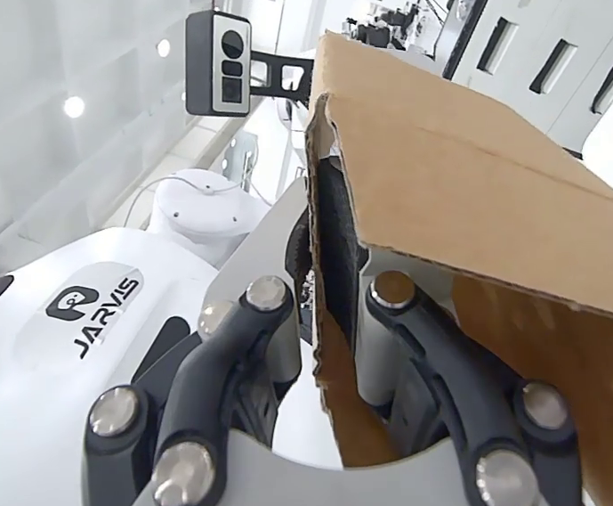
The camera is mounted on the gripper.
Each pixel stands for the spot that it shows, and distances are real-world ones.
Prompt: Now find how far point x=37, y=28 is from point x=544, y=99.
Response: ~4457 mm

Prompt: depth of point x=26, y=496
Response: ~281 mm

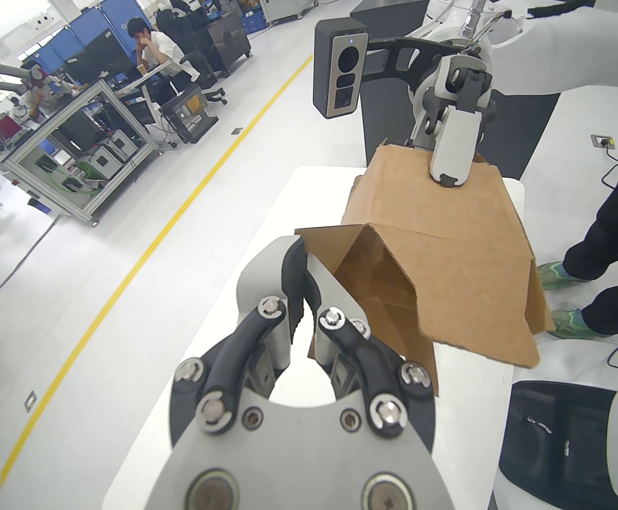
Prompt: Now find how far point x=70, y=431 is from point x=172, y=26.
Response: ~4021 mm

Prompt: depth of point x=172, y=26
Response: ~2504 mm

